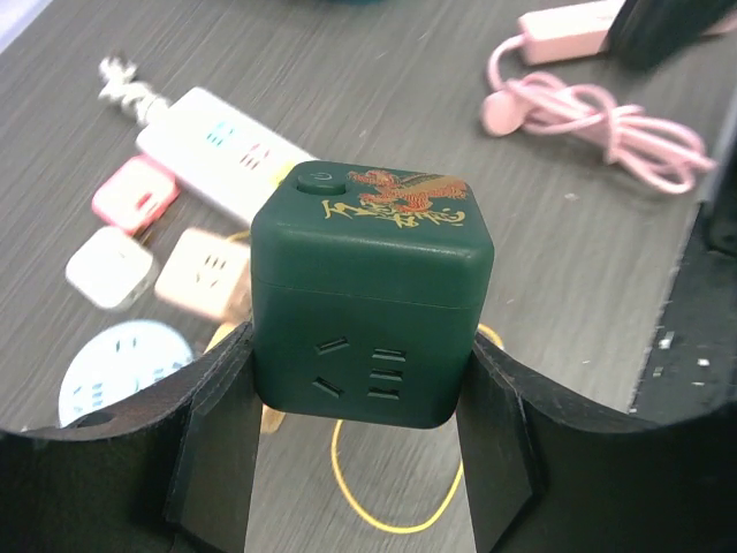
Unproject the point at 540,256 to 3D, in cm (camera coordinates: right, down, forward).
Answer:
(14.0, -1.9, 37.0)

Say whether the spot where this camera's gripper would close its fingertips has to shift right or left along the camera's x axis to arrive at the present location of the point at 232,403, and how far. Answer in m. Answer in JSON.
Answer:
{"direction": "left", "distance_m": 0.028}

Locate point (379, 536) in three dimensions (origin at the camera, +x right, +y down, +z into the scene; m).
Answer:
(0.007, 0.176, 0.308)

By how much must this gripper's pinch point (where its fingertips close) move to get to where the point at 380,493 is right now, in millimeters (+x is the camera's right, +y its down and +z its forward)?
(11, 133, 168)

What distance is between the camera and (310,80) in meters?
0.45

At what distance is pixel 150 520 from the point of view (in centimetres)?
6.8

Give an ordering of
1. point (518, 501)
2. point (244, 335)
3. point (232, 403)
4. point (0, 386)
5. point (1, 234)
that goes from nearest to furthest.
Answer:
point (518, 501)
point (232, 403)
point (244, 335)
point (0, 386)
point (1, 234)

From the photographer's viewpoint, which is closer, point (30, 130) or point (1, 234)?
point (1, 234)

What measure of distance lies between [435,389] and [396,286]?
3.2cm

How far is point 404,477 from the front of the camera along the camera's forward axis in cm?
32.0

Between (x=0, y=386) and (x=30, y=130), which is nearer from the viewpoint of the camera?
(x=0, y=386)

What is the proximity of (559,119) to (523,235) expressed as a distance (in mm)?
102

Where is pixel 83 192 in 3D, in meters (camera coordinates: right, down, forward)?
(-0.268, -0.081, 0.419)

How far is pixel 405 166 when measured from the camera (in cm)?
40.7

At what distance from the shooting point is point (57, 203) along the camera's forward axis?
1.368 feet

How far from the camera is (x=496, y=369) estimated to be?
0.10 metres

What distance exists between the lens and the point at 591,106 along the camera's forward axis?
38.9 cm

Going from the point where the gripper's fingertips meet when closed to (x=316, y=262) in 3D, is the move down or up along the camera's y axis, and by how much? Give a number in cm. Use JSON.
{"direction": "up", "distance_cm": 2.2}

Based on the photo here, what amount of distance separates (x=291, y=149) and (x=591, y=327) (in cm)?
28.2

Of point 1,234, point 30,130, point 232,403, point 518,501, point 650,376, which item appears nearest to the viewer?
point 518,501

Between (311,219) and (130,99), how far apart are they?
0.41 metres

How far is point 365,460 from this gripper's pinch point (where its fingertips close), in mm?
209

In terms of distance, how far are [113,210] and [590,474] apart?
427mm

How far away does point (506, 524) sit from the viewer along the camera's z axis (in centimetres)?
8.7

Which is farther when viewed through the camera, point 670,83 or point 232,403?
point 670,83

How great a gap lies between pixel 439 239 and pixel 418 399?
0.04 m

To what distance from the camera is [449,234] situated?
100 millimetres
